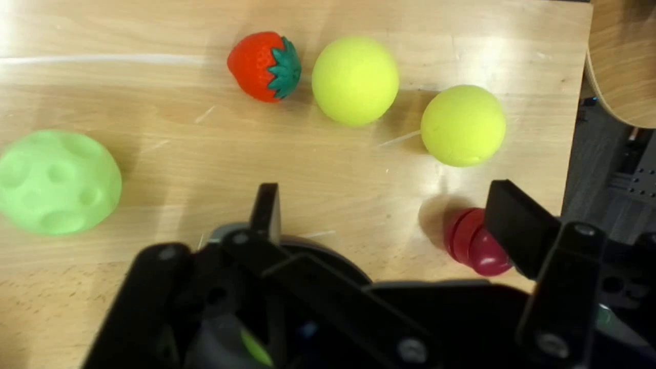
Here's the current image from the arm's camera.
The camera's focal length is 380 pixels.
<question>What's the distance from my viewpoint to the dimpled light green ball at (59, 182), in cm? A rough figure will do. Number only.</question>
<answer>20</answer>
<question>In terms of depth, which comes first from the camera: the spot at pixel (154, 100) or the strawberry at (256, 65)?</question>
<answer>strawberry at (256, 65)</answer>
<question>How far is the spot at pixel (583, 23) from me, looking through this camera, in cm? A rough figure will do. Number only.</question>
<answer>31</answer>
